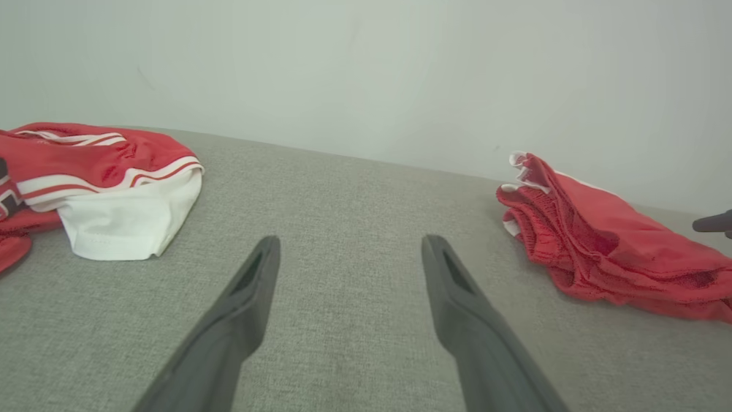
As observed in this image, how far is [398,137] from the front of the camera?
0.618 meters

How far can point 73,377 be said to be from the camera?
155 mm

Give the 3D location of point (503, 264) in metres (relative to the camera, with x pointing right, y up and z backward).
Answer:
(0.110, -0.047, -0.287)

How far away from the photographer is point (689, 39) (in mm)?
557

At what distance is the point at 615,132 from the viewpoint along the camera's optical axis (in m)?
0.620

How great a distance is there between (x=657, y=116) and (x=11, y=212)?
32.68 inches

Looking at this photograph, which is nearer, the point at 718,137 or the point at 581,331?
the point at 581,331

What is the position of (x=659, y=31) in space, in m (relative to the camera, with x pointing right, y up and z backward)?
(0.436, 0.259, -0.553)

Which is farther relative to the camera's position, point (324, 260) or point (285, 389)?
point (324, 260)

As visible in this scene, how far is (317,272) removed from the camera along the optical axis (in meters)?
0.241

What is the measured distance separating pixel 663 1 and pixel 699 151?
0.893 ft

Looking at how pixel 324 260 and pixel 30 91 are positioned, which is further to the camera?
pixel 30 91

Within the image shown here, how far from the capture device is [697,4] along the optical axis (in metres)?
0.535

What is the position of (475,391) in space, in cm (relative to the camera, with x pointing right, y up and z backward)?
(2.2, -3.7, -6.9)

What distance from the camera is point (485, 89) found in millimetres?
587

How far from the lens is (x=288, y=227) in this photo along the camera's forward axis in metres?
0.280

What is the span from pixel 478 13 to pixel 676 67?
0.330m

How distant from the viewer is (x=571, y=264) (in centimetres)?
26.7

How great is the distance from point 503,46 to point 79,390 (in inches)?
24.58

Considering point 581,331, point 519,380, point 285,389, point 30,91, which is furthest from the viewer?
point 30,91

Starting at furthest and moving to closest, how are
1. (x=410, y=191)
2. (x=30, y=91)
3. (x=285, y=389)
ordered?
(x=30, y=91)
(x=410, y=191)
(x=285, y=389)

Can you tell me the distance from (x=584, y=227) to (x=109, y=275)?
1.073 feet

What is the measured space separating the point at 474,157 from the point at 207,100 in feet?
1.502
